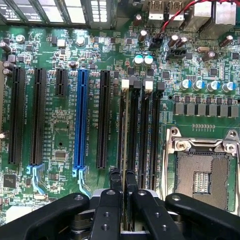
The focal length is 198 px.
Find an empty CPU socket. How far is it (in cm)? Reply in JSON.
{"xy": [201, 172], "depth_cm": 18.4}
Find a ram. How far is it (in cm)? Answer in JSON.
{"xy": [122, 131], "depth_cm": 18.5}
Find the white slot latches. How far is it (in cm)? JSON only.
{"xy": [125, 84], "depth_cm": 16.9}
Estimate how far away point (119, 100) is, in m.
0.187
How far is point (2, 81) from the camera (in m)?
0.183
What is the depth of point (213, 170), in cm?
18.4
